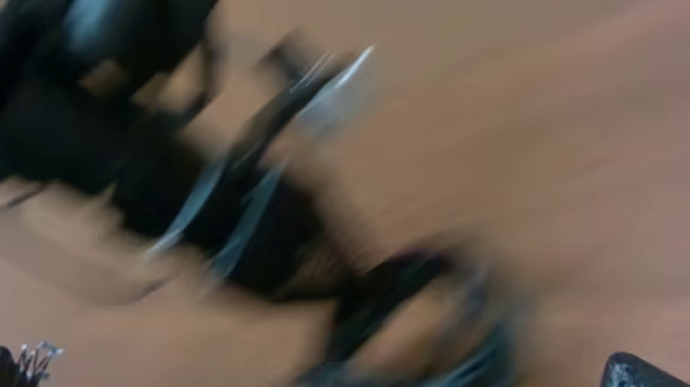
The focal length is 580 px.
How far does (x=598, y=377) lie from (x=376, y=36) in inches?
21.14

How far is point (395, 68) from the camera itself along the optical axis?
750mm

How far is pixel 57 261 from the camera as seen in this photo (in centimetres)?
96.0

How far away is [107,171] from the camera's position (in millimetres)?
240

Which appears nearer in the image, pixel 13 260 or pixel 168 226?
pixel 168 226

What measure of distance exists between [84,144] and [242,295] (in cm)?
9.6

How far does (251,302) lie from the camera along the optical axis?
0.272 m

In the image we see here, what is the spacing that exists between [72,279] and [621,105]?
2.892 ft

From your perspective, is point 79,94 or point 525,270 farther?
point 525,270

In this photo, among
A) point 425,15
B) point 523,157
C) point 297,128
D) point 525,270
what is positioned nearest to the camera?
point 297,128

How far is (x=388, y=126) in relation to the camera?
711 mm

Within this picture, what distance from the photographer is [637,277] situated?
1.055 feet

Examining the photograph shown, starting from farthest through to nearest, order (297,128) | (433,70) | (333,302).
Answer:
(433,70)
(333,302)
(297,128)

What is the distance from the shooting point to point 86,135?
235mm

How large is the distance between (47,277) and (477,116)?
754mm

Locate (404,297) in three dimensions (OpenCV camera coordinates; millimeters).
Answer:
(31, 55, 311)

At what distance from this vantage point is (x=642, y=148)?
0.401 metres

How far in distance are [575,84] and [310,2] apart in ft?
1.220

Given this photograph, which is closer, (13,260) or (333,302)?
(333,302)

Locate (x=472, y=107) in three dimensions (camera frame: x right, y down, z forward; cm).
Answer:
(13.3, -9.2, 61.2)

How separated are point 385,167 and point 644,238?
31.5cm

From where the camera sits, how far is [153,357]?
599mm

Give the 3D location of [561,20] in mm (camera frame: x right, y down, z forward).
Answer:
(226, -182, 606)
